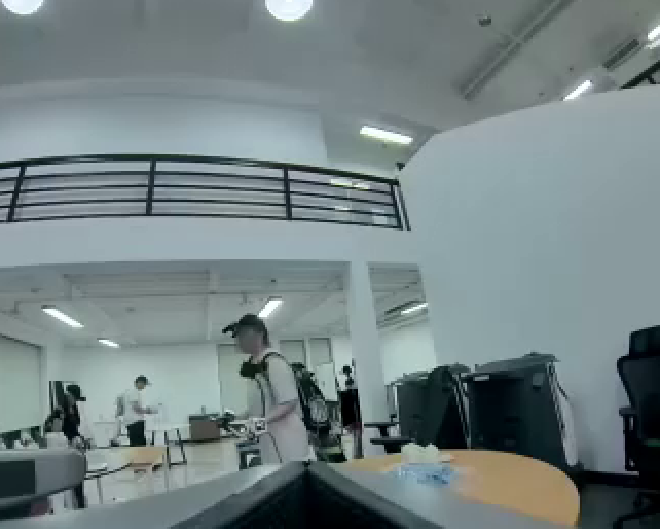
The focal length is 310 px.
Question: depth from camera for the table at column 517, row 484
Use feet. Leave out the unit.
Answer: 2.4

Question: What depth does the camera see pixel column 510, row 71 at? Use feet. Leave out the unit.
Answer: 17.2

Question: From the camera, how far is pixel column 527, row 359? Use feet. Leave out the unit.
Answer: 6.3

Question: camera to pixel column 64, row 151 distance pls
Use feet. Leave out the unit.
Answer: 9.2

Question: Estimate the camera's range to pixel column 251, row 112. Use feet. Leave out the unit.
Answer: 13.2

